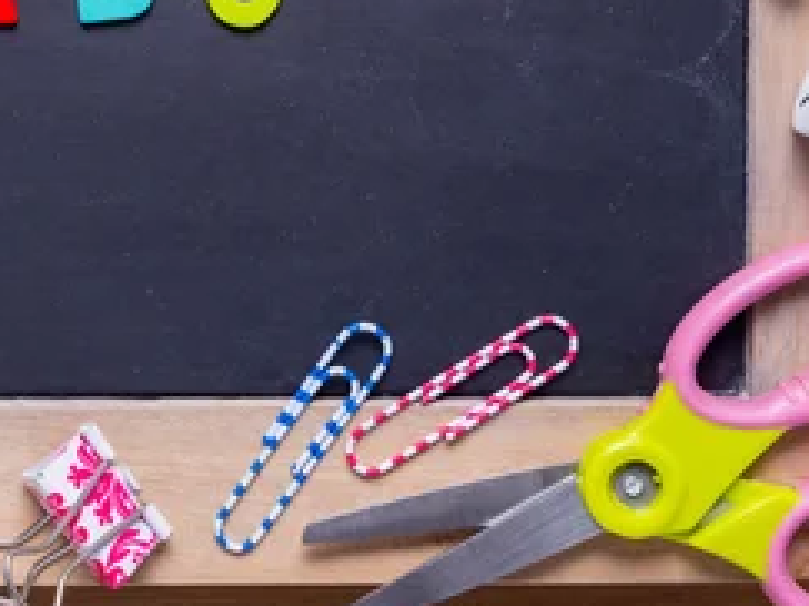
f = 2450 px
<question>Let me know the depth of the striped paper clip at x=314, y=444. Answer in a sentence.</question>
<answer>The camera's distance to the striped paper clip at x=314, y=444 comes out to 40.9 centimetres.</answer>
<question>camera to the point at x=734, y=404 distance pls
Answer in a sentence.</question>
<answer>Measured from the camera, the point at x=734, y=404 is 40.2 centimetres away.</answer>
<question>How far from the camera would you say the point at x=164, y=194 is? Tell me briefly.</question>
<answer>The scene depth at the point at x=164, y=194 is 41.0 centimetres.</answer>
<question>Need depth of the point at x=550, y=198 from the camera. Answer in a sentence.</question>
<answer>The camera is separated from the point at x=550, y=198 by 40.9 centimetres.</answer>
